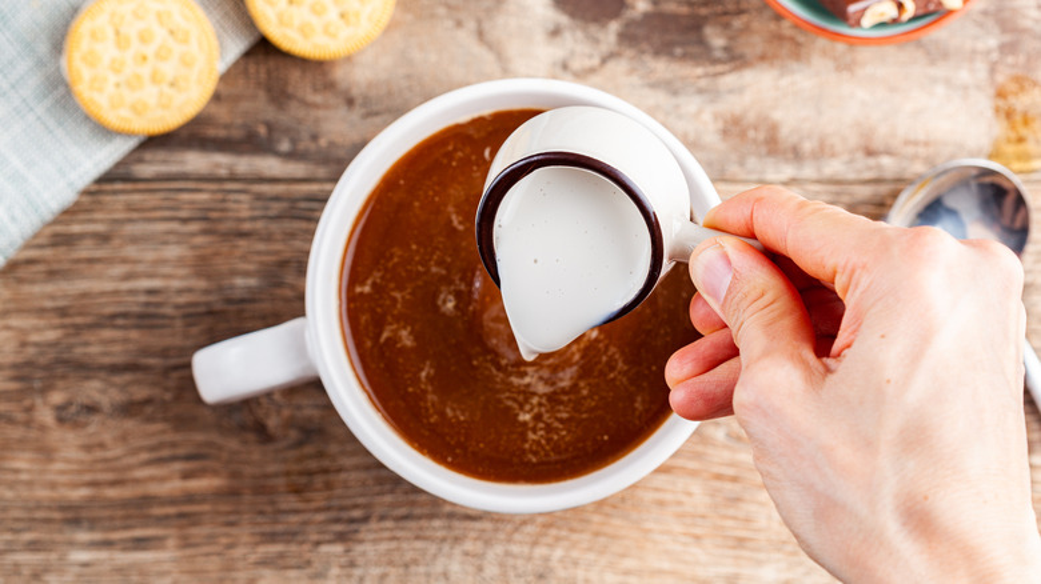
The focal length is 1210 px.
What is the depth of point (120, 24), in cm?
37.5
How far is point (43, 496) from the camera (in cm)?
39.0
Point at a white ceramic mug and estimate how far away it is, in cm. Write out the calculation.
Location: (324, 307)
Endpoints: (340, 415), (601, 91)
Size in the image = √((601 − 340)² + (415 − 91)²) = 416 px
Physical size ≈ 11.3 cm
Depth = focal length × physical size ÷ size in the image = 1210 × 11.3 ÷ 416 = 32.9 cm
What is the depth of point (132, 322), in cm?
38.9
